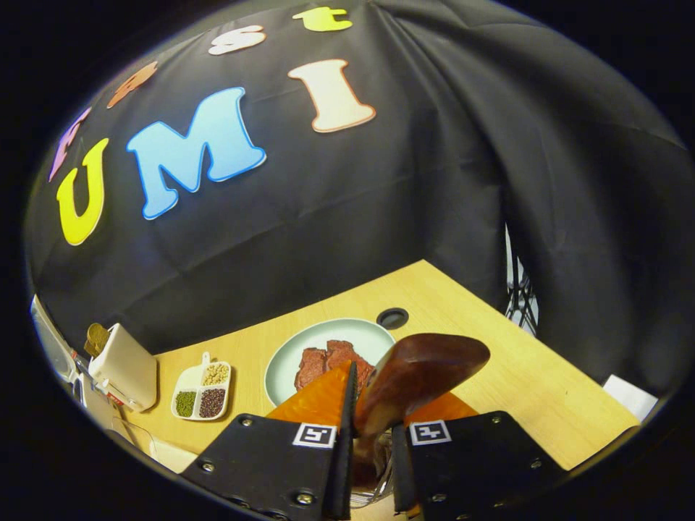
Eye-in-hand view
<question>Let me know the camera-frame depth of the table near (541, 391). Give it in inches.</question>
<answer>6.3 inches</answer>
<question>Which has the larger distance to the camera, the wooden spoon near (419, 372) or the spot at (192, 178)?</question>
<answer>the spot at (192, 178)</answer>
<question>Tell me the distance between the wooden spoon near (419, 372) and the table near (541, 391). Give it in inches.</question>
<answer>10.6 inches</answer>
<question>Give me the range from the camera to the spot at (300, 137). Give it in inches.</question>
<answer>18.7 inches</answer>
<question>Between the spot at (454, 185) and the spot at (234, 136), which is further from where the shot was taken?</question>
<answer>the spot at (454, 185)</answer>
